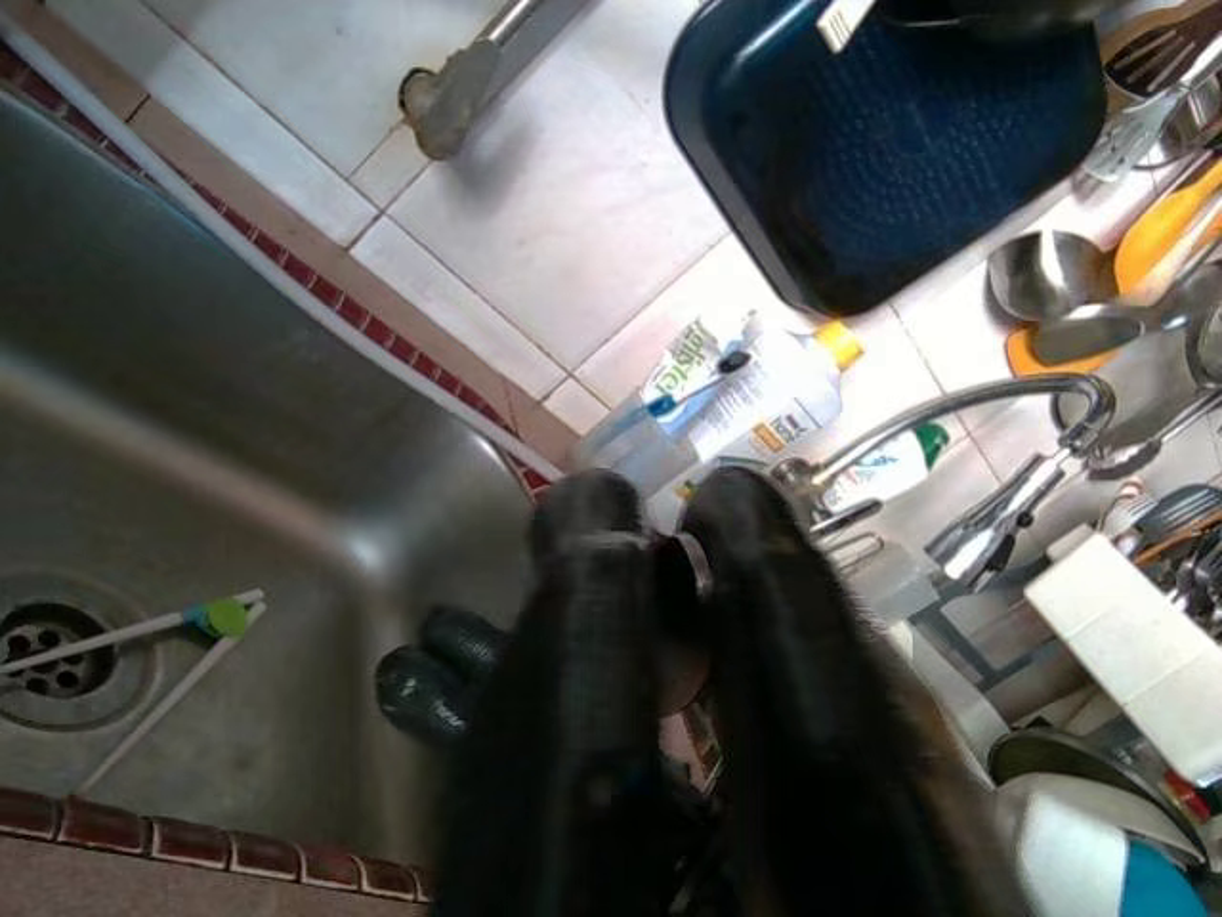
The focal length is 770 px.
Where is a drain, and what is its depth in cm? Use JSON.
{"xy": [35, 629], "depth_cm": 35.1}
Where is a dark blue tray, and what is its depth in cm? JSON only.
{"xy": [854, 167], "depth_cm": 51.7}
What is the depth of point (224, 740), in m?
0.389
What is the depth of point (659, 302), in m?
0.600
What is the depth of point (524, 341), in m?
0.585
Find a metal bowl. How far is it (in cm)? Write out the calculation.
Location: (1051, 272)
Edges: (1037, 232), (1064, 314)
Size in pixels = √((1064 − 1037)² + (314 − 232)²) = 86 px
Real size ≈ 7.3 cm
Distance from the camera = focal length × real size ÷ size in pixels = 770 × 7.3 ÷ 86 = 65.4 cm
